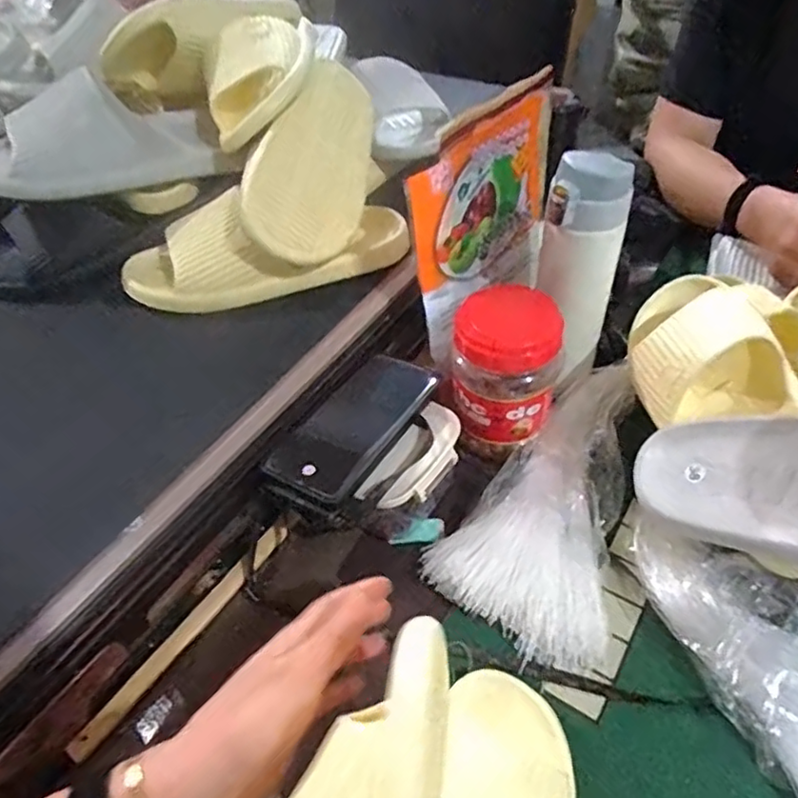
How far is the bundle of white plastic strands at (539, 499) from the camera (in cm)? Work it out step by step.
Edges: (583, 378), (583, 672)
Physical size parallel to the image plane ≈ 23.7 cm
Apparent size = 672 − 378 = 294 px
Focal length ≈ 630 px
Depth = focal length × physical size / apparent size = 630 × 23.7 / 294 = 50.8 cm
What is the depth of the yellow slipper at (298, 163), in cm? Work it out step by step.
Edges: (364, 86), (257, 245)
Physical size parallel to the image plane ≈ 18.6 cm
Apparent size = √((364 − 257)² + (245 − 86)²) = 192 px
Depth = focal length × physical size / apparent size = 630 × 18.6 / 192 = 61.0 cm
